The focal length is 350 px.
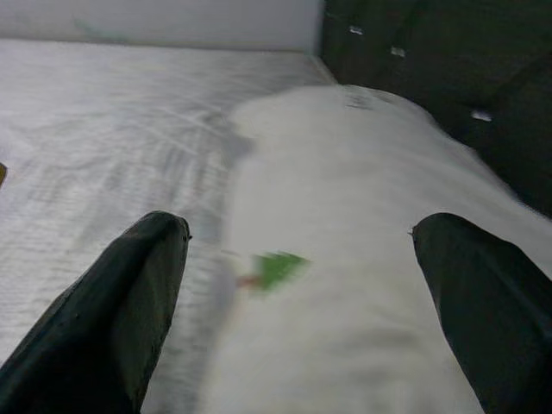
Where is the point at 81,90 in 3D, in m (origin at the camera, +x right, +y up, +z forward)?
(-0.486, 0.284, 0.881)

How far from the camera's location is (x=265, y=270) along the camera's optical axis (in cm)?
28.0

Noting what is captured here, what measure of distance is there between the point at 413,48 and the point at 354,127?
31.4 centimetres

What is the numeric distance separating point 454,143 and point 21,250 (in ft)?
1.752

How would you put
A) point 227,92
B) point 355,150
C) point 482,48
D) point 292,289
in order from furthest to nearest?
point 227,92 > point 482,48 > point 355,150 > point 292,289

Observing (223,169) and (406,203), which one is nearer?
(406,203)

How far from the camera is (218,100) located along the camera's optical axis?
0.880 m

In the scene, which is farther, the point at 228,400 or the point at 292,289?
the point at 292,289

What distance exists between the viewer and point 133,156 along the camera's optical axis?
2.110ft

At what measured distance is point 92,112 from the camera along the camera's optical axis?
78.5 centimetres

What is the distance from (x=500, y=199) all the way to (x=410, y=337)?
16.1cm

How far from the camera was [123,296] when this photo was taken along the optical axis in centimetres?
6.3

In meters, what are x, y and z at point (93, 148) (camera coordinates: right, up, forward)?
(-0.338, 0.101, 0.654)

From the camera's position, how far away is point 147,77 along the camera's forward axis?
98.1 centimetres

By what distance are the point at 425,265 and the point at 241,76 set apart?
1.021 metres

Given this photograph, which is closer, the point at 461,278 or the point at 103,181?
the point at 461,278

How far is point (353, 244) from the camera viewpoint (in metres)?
0.263

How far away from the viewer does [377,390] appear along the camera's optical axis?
0.655 ft

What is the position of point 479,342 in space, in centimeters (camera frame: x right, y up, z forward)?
(4.3, -3.0, 7.5)

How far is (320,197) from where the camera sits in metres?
0.310

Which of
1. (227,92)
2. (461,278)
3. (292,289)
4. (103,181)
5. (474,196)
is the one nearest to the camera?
(461,278)

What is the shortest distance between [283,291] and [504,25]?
15.67 inches

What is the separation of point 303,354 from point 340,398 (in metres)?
0.033
